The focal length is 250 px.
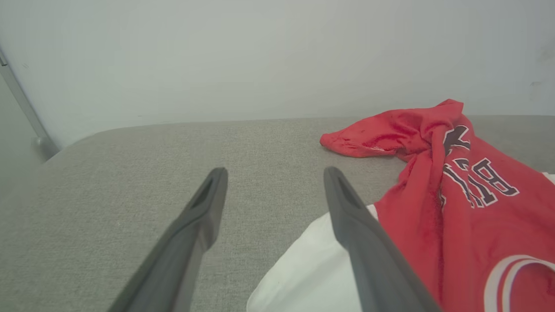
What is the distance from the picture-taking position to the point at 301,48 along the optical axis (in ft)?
1.88

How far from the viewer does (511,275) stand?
182 millimetres

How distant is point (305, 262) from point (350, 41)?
0.53 meters

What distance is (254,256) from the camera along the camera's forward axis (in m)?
0.21

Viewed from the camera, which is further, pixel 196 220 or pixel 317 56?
pixel 317 56

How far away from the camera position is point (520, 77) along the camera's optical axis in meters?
0.64

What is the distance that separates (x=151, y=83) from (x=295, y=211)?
0.53 metres

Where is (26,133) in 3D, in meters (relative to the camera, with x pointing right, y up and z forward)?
(-0.642, 0.058, 0.611)

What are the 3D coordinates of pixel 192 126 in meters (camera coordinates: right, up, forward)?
(-0.153, 0.054, 0.446)

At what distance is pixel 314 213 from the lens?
0.25m

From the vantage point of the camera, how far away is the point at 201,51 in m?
0.57

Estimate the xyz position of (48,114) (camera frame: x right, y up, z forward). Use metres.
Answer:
(-0.600, 0.108, 0.631)

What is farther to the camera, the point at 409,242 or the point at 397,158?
the point at 397,158

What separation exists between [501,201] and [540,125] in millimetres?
340

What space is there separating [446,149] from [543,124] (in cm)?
36.1

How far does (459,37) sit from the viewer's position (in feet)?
1.88

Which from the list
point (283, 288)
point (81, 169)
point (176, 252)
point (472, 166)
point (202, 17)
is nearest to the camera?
point (176, 252)

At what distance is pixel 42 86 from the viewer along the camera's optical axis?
59.0 centimetres

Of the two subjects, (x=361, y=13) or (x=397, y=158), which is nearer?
(x=397, y=158)

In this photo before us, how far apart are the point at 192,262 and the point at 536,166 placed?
1.455 feet

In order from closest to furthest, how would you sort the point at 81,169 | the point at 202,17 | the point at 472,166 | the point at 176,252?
the point at 176,252, the point at 472,166, the point at 81,169, the point at 202,17

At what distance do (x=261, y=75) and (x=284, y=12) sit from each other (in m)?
0.15

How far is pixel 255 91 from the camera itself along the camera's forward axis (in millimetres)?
624
